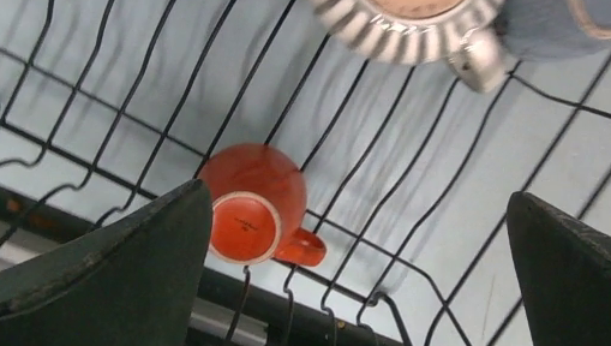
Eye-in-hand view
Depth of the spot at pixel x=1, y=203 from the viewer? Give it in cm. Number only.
34.7
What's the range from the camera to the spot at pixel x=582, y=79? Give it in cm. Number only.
31.6
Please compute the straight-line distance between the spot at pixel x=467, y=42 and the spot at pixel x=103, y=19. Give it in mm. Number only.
200
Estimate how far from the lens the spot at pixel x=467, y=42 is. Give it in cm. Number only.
22.4
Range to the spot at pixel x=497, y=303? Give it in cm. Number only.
36.1
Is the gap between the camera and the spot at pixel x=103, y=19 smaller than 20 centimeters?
nope
